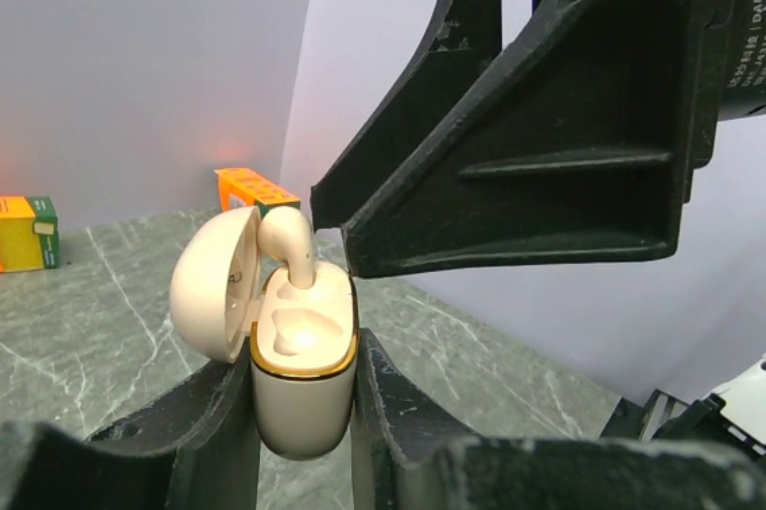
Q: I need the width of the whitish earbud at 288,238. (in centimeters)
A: roughly 1.3 cm
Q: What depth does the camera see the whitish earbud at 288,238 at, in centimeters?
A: roughly 13.3 cm
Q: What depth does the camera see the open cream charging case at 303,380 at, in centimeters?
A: roughly 10.0 cm
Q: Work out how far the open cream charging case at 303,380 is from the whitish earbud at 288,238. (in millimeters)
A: roughly 44 mm
